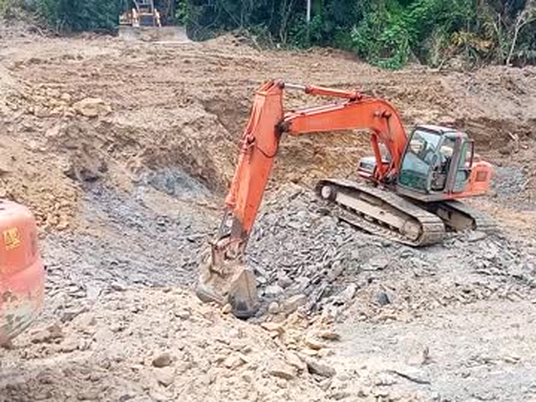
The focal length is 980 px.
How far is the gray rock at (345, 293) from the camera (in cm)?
1062.5
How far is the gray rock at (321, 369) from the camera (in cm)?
828.9
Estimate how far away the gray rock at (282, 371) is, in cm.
782.8
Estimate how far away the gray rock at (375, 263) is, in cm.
1118.0
